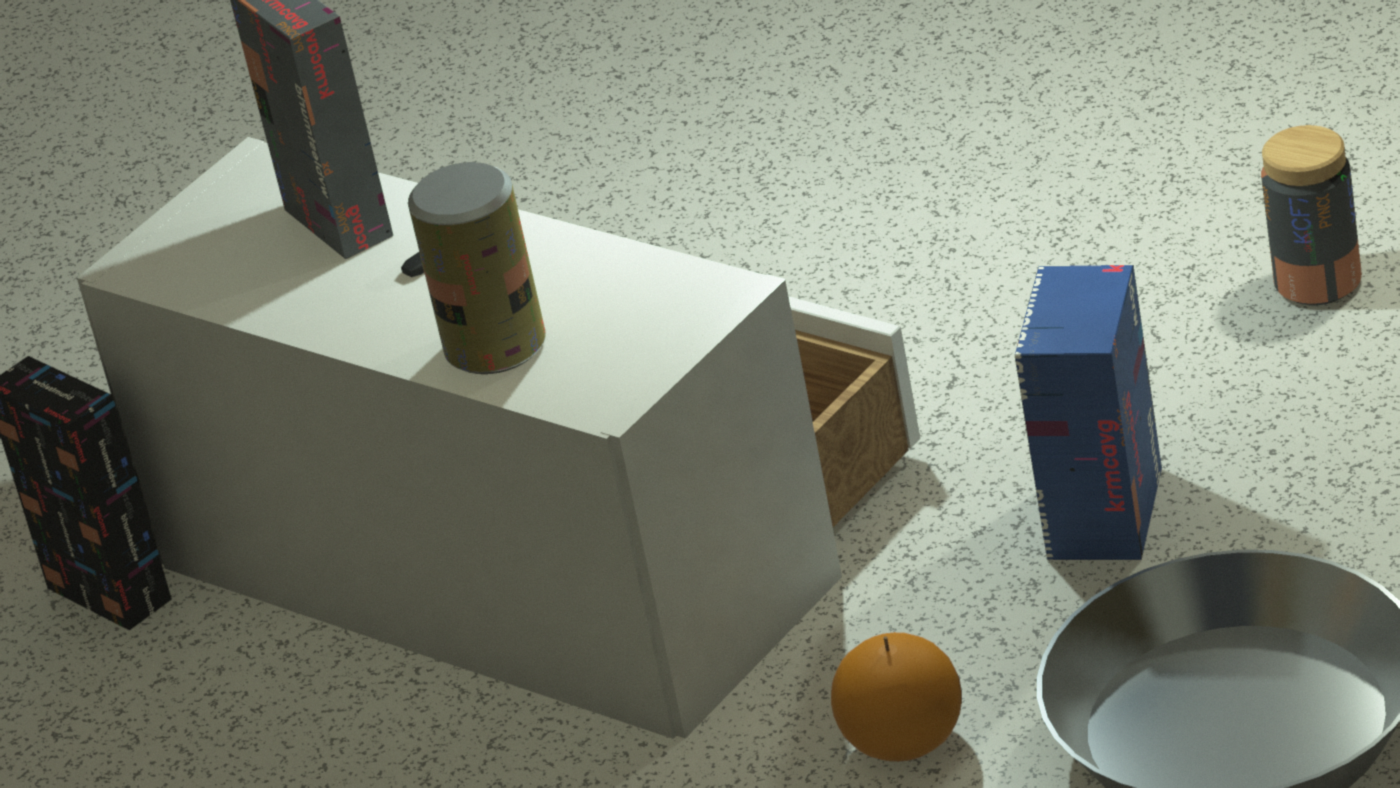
(1) At what distance from the camera does the jar near x=1310, y=215 appear in m? Roughly is fine. Tell me briefly.
Solution: Close to 3.3 m.
(2) distance camera the box near x=1089, y=412
Give it in m. Roughly is fine. Tell me briefly.
Solution: The depth is 3.1 m.
(3) Work out how far the can near x=477, y=267 is from the camera's viewpoint. Give it in m. Roughly is fine. Tell me briefly.
Solution: The depth is 3.0 m.
